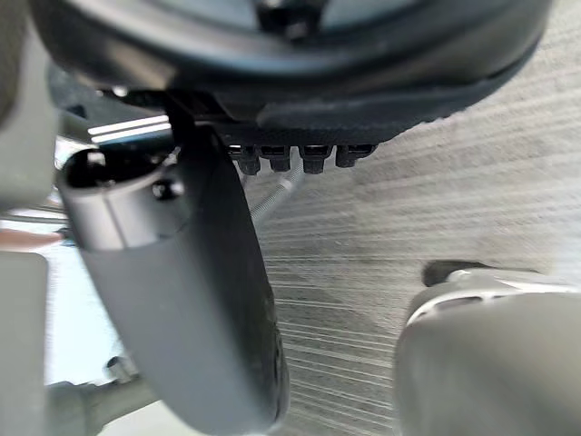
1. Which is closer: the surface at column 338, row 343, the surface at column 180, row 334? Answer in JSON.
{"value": "surface at column 180, row 334"}
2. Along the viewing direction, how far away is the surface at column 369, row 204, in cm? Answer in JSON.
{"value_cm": 58.2}
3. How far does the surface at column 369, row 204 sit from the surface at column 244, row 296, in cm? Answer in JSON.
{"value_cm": 54.9}
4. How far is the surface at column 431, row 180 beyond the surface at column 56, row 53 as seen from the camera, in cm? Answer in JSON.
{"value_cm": 47.6}
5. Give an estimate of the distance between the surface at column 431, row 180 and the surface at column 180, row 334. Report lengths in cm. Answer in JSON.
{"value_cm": 55.5}
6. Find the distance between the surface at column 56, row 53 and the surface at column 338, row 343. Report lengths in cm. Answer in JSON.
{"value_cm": 70.5}
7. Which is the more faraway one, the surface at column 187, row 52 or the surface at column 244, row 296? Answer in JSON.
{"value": "surface at column 244, row 296"}
